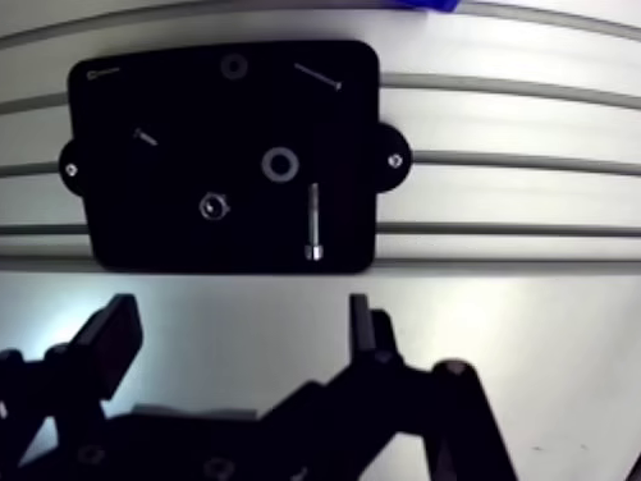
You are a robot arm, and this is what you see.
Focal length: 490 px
**Question:** In the actual world, the surface at [550, 410] is how far from the surface at [27, 68], in centimetres? Return JSON.
**Answer:** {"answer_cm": 50.6}

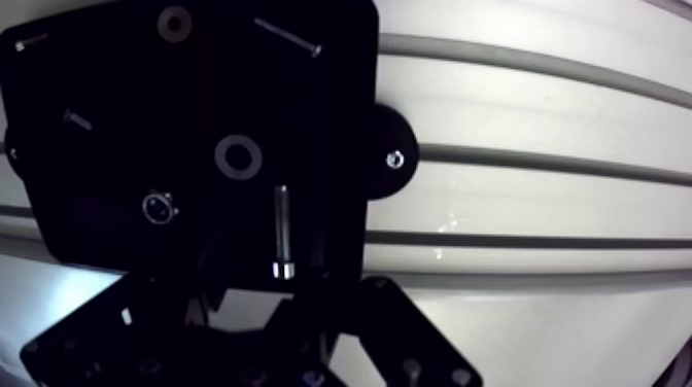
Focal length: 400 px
**Question:** In the actual world, the surface at [560, 276] is how far from the surface at [387, 25], in centimetres? Return JSON.
**Answer:** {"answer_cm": 18.3}

